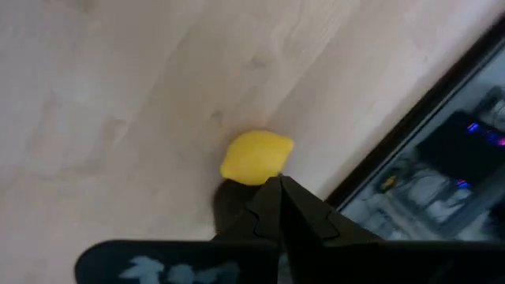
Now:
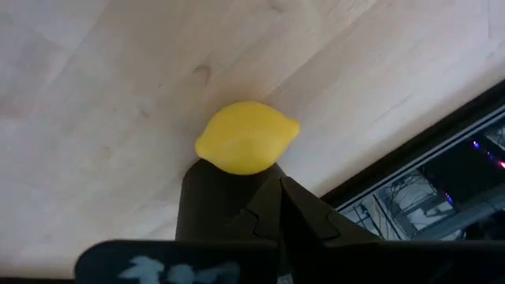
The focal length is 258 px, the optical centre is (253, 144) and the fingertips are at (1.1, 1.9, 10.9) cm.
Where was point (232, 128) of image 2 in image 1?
[246, 151]
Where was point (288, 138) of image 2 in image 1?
[286, 151]
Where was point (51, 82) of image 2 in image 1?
[116, 144]
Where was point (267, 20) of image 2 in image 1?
[255, 73]
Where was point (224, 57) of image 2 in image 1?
[230, 103]
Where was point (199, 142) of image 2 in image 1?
[222, 167]
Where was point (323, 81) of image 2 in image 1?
[303, 105]
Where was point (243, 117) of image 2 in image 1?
[252, 142]
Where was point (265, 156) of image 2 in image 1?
[271, 168]
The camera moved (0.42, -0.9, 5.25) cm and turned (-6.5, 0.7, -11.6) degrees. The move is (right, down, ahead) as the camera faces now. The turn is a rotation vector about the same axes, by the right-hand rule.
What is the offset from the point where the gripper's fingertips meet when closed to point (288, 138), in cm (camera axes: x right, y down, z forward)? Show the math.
Same point in image 1: (286, 151)
Lens distortion: small
Without the rotation = (286, 151) rotated by (6.5, -0.7, 11.6) degrees = (284, 128)
Parallax in y = 128 - 138 = -10 px
Pixels from centre = 128 - 144 = -16 px
Depth = (focal length * move down - pixels from centre * move ahead) / parallax = (258 * (-0.9) - (-16) * 5.25) / (-10) = (-232.2 - (-84)) / (-10) = -148.2 / (-10) = 14.8 cm
Right of the camera = (x - centre x) * depth / focal length = (288 - 253) * 14.8 / 258 = 2.0 cm
Down from the camera = (y - centre y) * depth / focal length = (138 - 144) * 14.8 / 258 = -0.3 cm
Offset = (right, down, depth) - fingertips = (2.0, -0.3, 14.8) - (1.1, 1.9, 10.9) = (0.9, -2.2, 3.9) cm
Would the fingertips close on that exact spot? no
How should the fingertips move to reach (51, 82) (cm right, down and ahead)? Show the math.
Same point in image 1: (116, 144)
Lens distortion: small
Without the rotation = (116, 144) rotated by (6.5, -0.7, 11.6) degrees = (116, 86)
Parallax in x = 116 - 51 = 65 px
Pixels from centre = 116 - 253 = -137 px
Depth = (focal length * move right - pixels from centre * move ahead) / parallax = (258 * 0.42 - (-137) * 5.25) / 65 = (108.36 - (-719.25)) / 65 = 827.61 / 65 = 12.7 cm
Right of the camera: about -10.1 cm
Down from the camera: about -3.1 cm
Offset = (right, down, depth) - fingertips = (-10.1, -3.1, 12.7) - (1.1, 1.9, 10.9) = (-11.2, -5.0, 1.8) cm
Would the fingertips close on that exact spot? no
